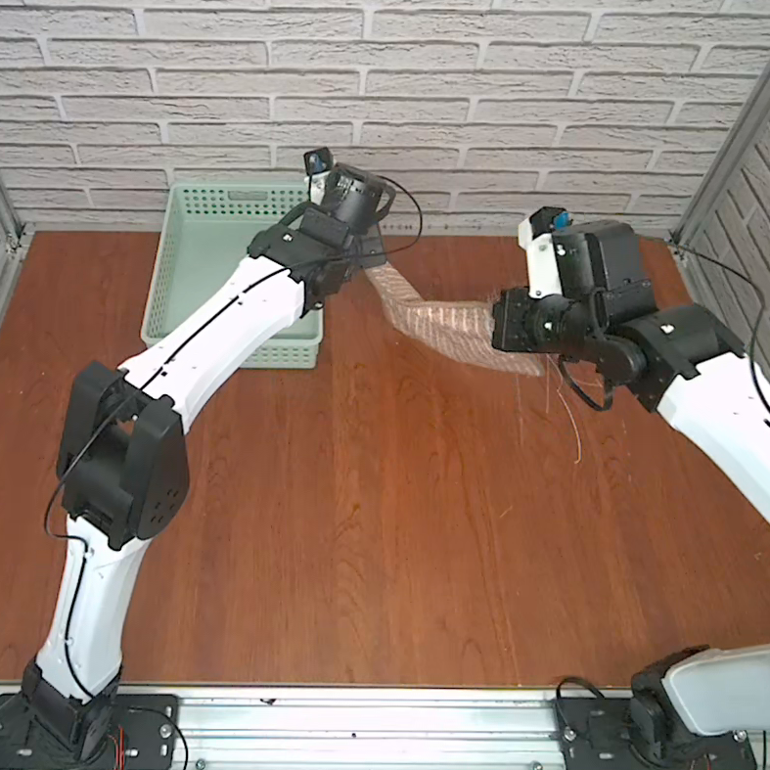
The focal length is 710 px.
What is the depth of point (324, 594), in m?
0.852
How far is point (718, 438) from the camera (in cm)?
50.8
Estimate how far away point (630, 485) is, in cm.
94.0
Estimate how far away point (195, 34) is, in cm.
98.7
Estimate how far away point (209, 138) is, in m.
1.131
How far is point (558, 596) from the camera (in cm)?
85.3
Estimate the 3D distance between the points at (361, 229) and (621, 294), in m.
0.258
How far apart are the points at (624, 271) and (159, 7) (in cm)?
69.8
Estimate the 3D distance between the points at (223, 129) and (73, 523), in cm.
69.8
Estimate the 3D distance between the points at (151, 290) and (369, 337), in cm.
33.7
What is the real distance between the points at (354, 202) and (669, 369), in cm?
32.2
